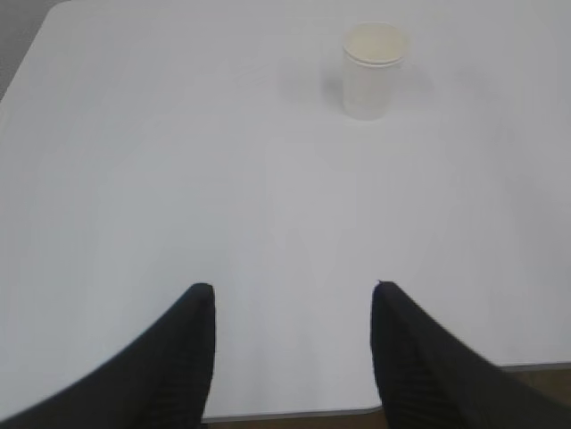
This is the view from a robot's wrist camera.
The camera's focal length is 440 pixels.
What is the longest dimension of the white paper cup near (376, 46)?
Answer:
10.3 centimetres
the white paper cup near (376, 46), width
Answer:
5.6 centimetres
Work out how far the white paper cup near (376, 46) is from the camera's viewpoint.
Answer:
47.0 centimetres
